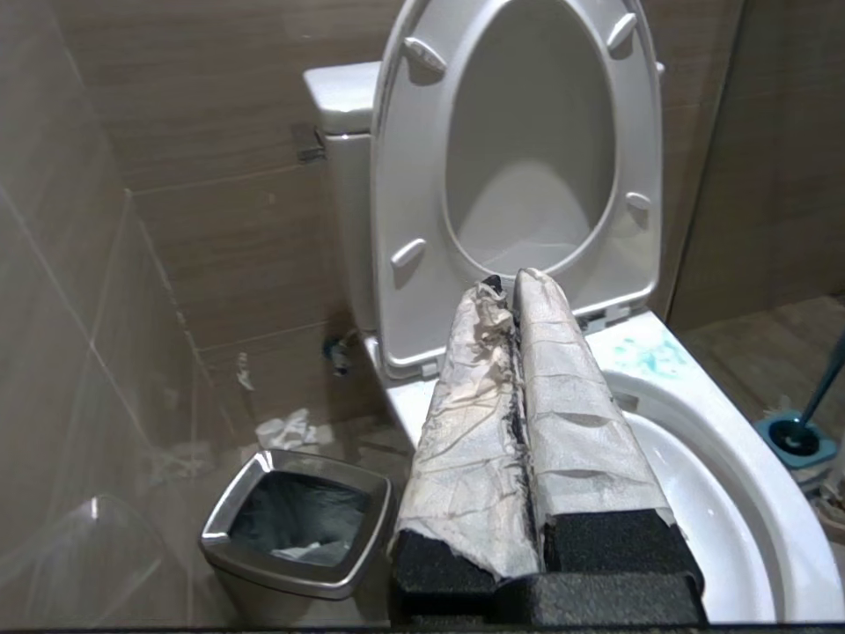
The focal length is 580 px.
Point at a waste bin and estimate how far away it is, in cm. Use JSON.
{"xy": [298, 522], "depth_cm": 91.4}
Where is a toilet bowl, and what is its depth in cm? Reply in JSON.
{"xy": [490, 130], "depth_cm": 66.4}
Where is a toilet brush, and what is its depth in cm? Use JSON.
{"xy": [799, 443], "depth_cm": 99.4}
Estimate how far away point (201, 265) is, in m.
0.986
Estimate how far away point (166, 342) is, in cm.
89.7
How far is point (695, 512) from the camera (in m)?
0.742
